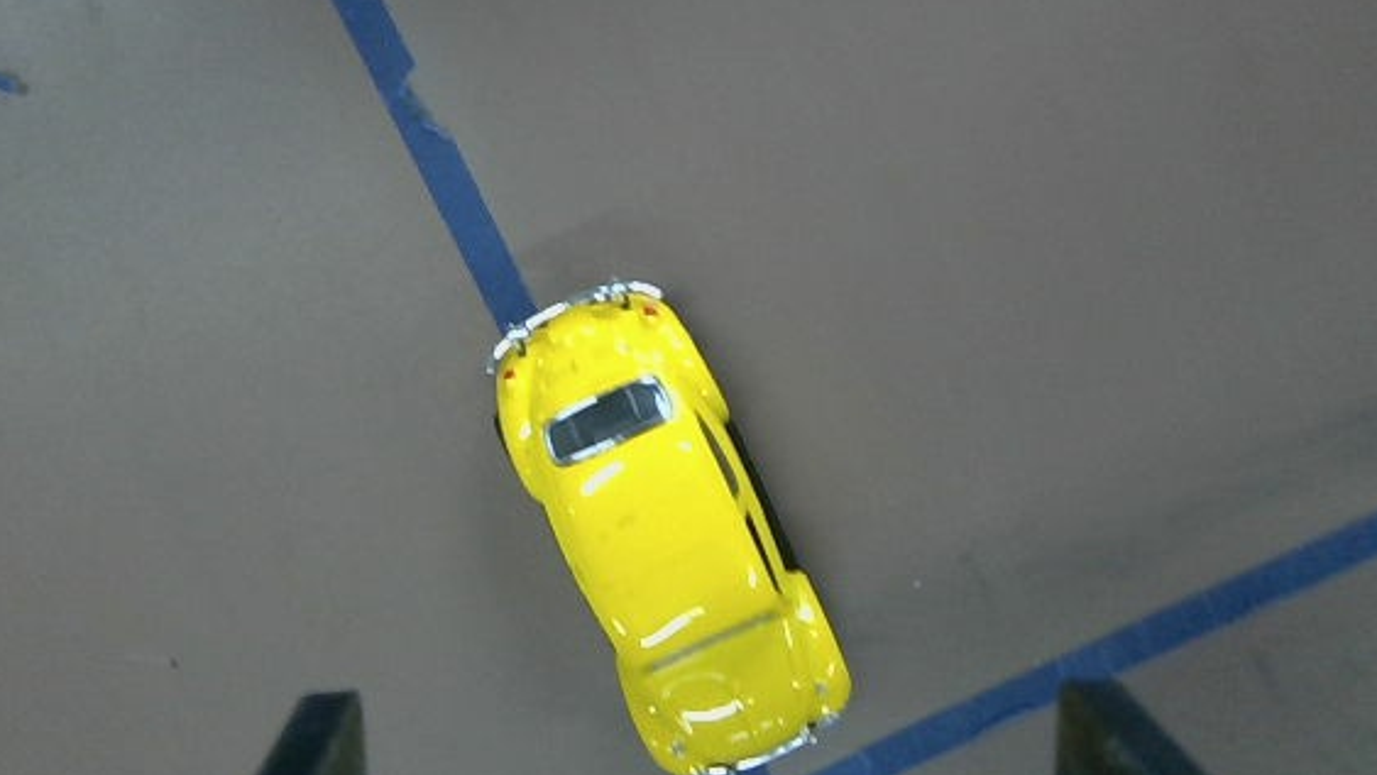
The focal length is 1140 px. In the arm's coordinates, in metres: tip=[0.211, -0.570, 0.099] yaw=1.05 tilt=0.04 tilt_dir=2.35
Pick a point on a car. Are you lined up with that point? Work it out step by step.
Car: at (622, 441)
Where the gripper would land: (675, 562)
Gap right in the image ≈ -0.010 m
Gap up in the image ≈ 0.025 m
Image right, in the arm's axes = (cos(yaw), sin(yaw)) = (cos(1.05), sin(1.05)) = (0.498, 0.867)
Image up, in the arm's axes = (-sin(yaw), cos(yaw)) = (-0.867, 0.498)
Move = gap right × image right + gap up × image up = -0.010 × (0.498, 0.867) + 0.025 × (-0.867, 0.498) = (-0.027, 0.004) m
Goal = tip + move = (0.211, -0.570) + (-0.027, 0.004) = (0.184, -0.566) m
Length of the move = √((-0.027)² + 0.004²) = 0.027 m
Lined up (within 0.02 m)? 0.027 ≥ 0.02, so no
